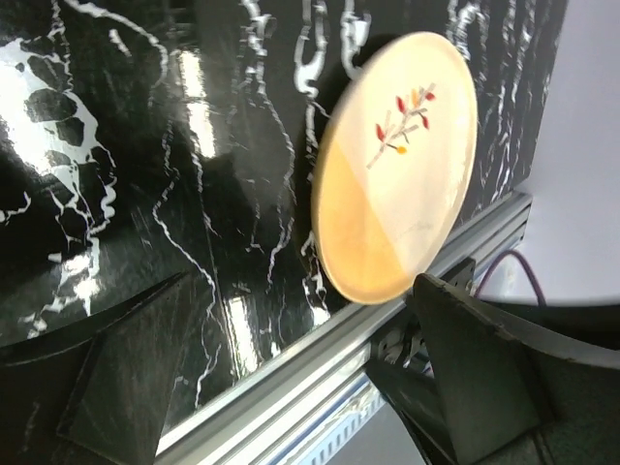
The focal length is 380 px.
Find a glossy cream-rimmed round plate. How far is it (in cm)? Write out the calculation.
Location: (394, 162)
Endpoints: (360, 301), (427, 33)
Apparent size = √((427 - 360)² + (301 - 33)²) = 276 px
Real size ≈ 20.0 cm
Distance from the camera = focal length × real size / apparent size = 380 × 20.0 / 276 = 27.5 cm
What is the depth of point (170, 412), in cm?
21.5
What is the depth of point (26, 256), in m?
0.143
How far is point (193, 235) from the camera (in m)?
0.191
